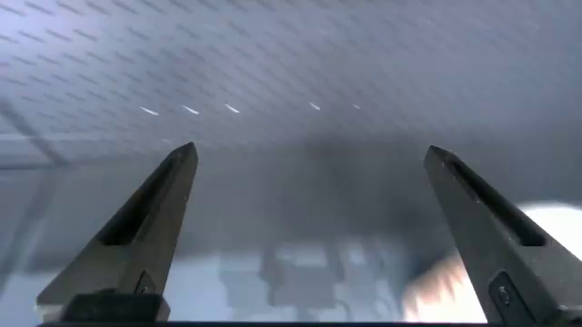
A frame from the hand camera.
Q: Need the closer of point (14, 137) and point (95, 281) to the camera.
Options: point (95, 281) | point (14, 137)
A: point (95, 281)
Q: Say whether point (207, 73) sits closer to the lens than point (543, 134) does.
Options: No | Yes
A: Yes
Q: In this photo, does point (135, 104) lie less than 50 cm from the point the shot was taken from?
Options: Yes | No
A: Yes
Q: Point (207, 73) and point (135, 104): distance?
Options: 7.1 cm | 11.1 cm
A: 11.1 cm
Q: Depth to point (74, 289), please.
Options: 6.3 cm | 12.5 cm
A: 6.3 cm
